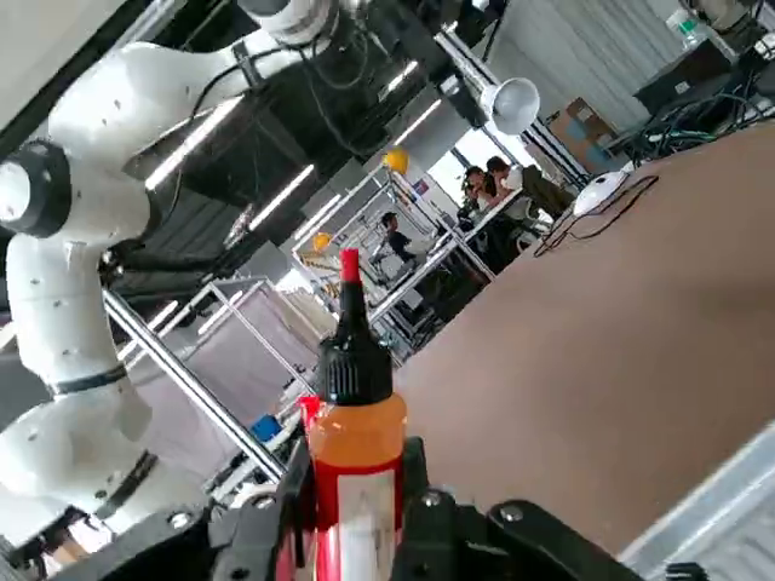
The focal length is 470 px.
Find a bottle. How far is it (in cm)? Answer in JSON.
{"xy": [356, 429], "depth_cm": 12.1}
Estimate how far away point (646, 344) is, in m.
0.43
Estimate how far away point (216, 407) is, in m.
1.30
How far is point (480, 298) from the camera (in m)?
1.21
